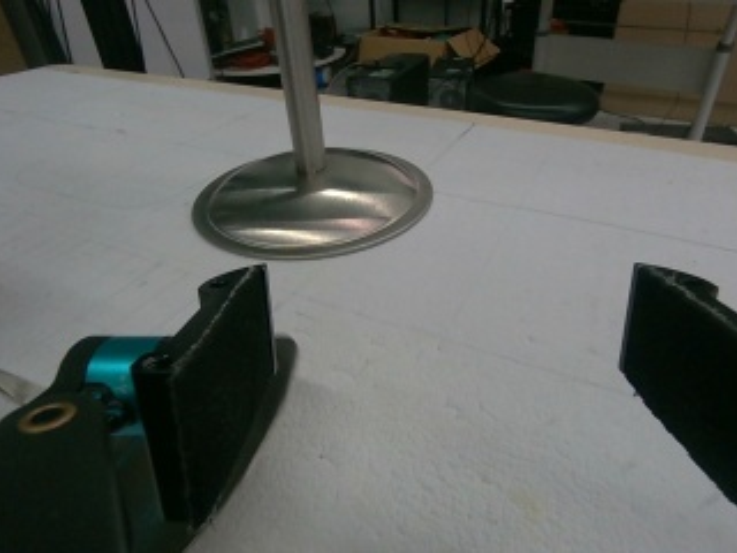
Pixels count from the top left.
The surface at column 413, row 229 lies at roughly 0.278 m from the camera.
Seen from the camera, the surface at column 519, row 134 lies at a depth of 0.386 m.
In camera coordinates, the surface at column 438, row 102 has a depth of 1.710 m.
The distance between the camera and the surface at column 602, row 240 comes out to 0.257 m.
